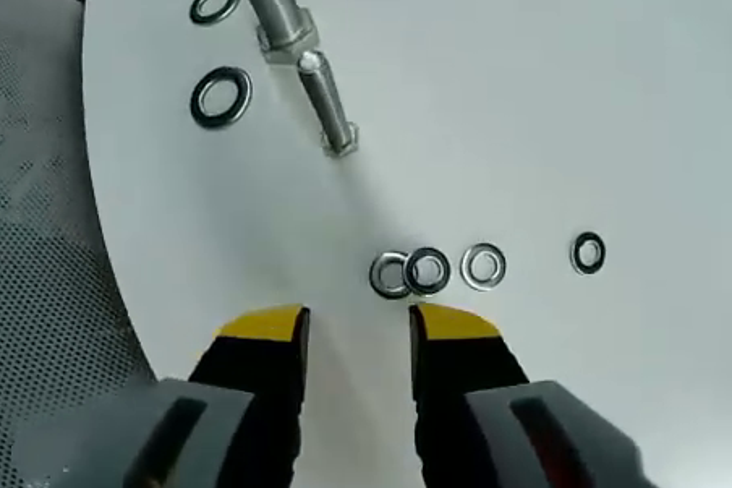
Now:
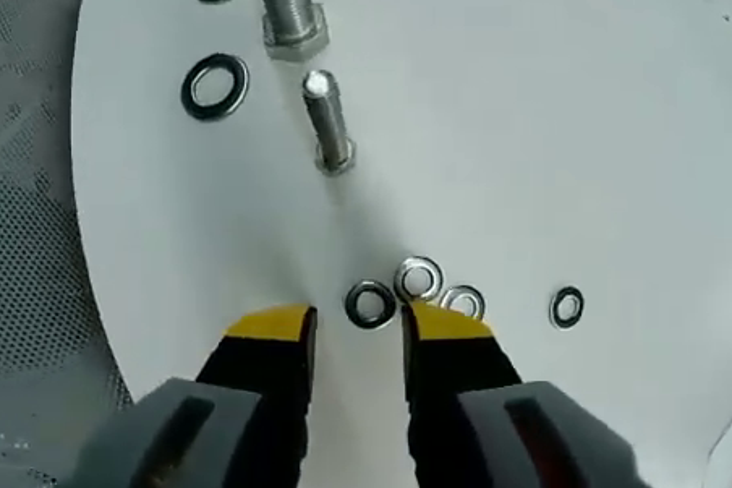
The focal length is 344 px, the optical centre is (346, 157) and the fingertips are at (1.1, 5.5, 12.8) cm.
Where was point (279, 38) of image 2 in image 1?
[273, 43]
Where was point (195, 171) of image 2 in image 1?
[210, 176]
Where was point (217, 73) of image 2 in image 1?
[222, 85]
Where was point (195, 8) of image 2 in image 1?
[191, 31]
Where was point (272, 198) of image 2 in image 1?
[285, 190]
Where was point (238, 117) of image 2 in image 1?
[246, 122]
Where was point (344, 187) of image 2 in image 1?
[350, 167]
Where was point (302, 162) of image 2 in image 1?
[309, 153]
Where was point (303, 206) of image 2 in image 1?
[314, 193]
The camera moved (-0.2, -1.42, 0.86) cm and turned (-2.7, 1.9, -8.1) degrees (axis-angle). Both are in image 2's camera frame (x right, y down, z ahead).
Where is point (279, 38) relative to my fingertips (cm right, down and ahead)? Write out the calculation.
In image 1: (273, 43)
Lens distortion: small
Without the rotation = (273, 43) rotated by (2.7, -1.9, 8.1) degrees = (278, 14)
Parallax in y = 14 - 38 = -24 px
Pixels from centre = 14 - 157 = -143 px
Depth = (focal length * move down - pixels from centre * move ahead) / parallax = (344 * (-1.42) - (-143) * 0.86) / (-24) = (-488.48 - (-122.98)) / (-24) = -365.5 / (-24) = 15.2 cm
Right of the camera ~ -3.2 cm
Down from the camera ~ -5.6 cm
Offset = (right, down, depth) - fingertips = (-3.2, -5.6, 15.2) - (1.1, 5.5, 12.8) = (-4.3, -11.1, 2.4) cm
Between the fingers? no
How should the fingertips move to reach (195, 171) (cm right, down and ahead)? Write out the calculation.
In image 1: (210, 176)
Lens distortion: small
Without the rotation = (210, 176) rotated by (2.7, -1.9, 8.1) degrees = (196, 140)
Parallax in y = 140 - 171 = -31 px
Pixels from centre = 140 - 157 = -17 px
Depth = (focal length * move down - pixels from centre * move ahead) / parallax = (344 * (-1.42) - (-17) * 0.86) / (-31) = (-488.48 - (-14.62)) / (-31) = -473.86 / (-31) = 15.3 cm
Right of the camera ~ -7.3 cm
Down from the camera ~ 0.6 cm
Offset = (right, down, depth) - fingertips = (-7.3, 0.6, 15.3) - (1.1, 5.5, 12.8) = (-8.4, -4.9, 2.5) cm
Between the fingers? no
